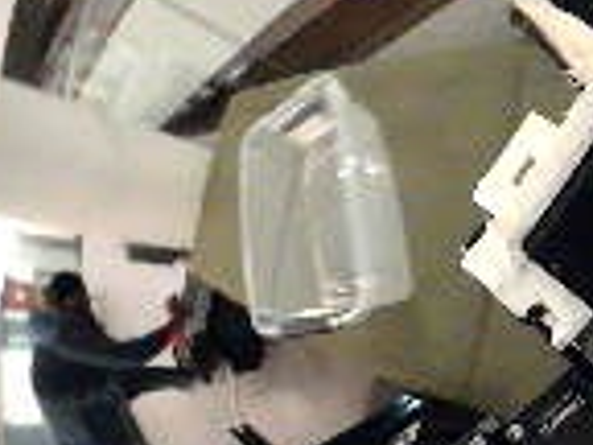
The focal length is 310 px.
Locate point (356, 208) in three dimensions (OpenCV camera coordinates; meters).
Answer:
(0.088, -0.022, 0.464)

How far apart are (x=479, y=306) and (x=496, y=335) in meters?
0.060

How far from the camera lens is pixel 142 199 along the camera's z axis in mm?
1439

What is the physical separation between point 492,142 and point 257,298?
559mm

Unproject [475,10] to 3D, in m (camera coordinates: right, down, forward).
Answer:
(2.334, -3.153, 3.402)

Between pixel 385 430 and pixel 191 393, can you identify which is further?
pixel 191 393

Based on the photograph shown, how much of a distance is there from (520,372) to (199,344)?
194.3 centimetres

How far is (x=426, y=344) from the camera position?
1.741 ft

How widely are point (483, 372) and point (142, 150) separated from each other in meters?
1.507

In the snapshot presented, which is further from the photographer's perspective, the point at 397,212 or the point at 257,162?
the point at 257,162

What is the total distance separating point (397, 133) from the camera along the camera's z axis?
649 mm

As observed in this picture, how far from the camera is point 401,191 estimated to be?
618 millimetres

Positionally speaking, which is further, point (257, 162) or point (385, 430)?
point (257, 162)

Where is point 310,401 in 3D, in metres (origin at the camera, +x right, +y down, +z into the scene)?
(0.025, 0.825, 1.335)

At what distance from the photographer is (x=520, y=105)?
45.2 centimetres

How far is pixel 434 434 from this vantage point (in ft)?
1.868

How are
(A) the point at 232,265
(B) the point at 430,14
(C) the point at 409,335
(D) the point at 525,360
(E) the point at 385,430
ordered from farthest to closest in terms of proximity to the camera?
(B) the point at 430,14
(A) the point at 232,265
(C) the point at 409,335
(E) the point at 385,430
(D) the point at 525,360

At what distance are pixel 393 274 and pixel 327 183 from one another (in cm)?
33.9

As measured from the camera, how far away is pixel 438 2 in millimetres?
3781

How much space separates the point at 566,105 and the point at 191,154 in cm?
153.1

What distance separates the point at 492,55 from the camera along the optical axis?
0.506 m

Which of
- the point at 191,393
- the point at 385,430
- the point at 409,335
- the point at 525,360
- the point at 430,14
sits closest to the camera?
the point at 525,360

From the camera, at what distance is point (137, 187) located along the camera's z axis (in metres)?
1.412
